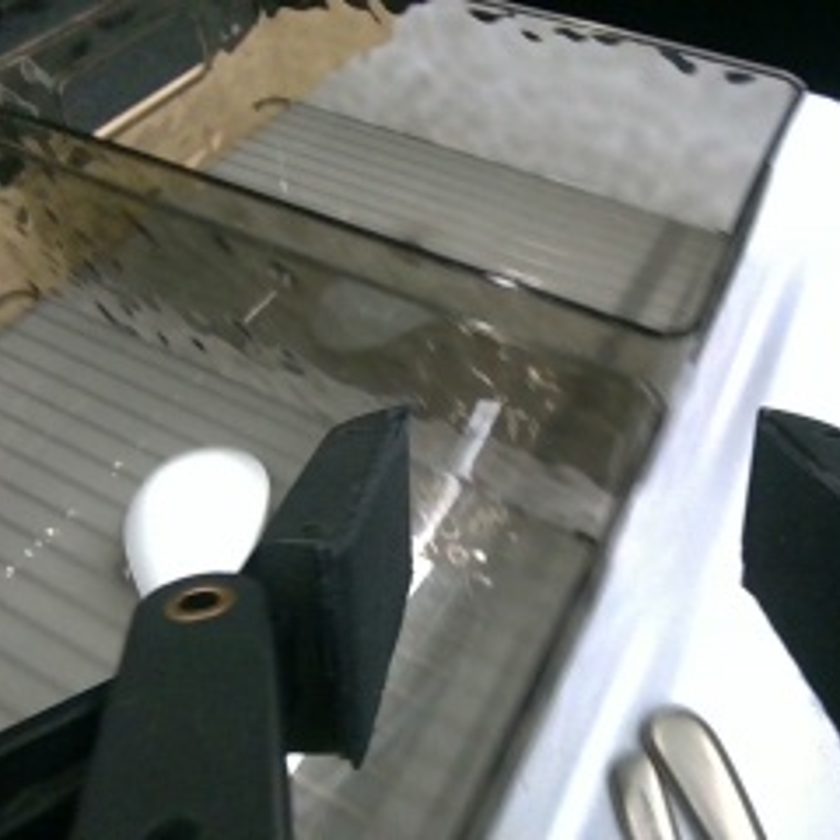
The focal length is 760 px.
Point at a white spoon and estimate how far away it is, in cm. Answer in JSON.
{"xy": [197, 512], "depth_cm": 22.8}
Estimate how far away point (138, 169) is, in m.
0.227
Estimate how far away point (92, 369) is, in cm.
27.3
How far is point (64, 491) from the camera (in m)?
0.242
